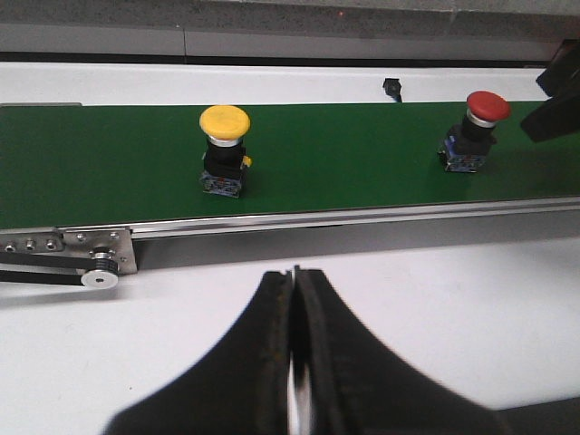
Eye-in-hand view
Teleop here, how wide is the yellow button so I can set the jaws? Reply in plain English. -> Around 0.038 m, I'd say.
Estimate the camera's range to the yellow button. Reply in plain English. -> Looks like 0.338 m.
